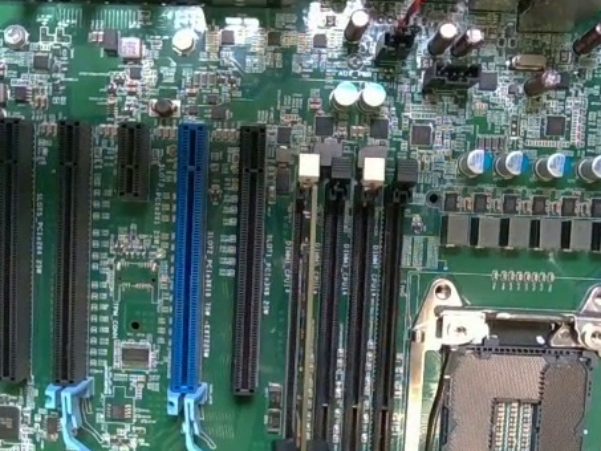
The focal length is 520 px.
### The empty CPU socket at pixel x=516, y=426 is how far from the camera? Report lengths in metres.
0.186

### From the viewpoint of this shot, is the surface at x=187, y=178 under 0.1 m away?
No.

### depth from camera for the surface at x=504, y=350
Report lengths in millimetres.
186

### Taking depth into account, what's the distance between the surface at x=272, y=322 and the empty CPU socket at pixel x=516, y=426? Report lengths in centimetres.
9.5

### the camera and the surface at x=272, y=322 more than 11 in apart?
No.

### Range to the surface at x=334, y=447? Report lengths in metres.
0.181

